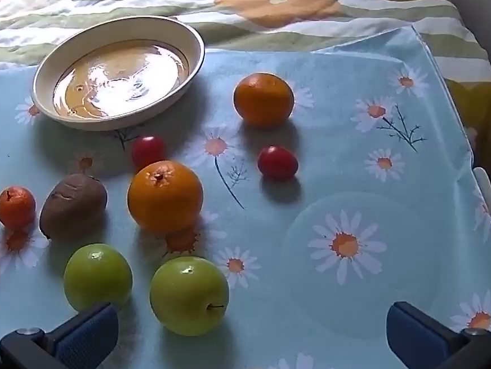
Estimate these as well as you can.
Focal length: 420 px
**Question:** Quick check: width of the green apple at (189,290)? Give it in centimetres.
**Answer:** 5.3 centimetres

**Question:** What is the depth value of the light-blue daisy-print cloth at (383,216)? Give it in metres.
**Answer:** 0.350 metres

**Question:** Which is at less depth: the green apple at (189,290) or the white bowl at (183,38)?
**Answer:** the green apple

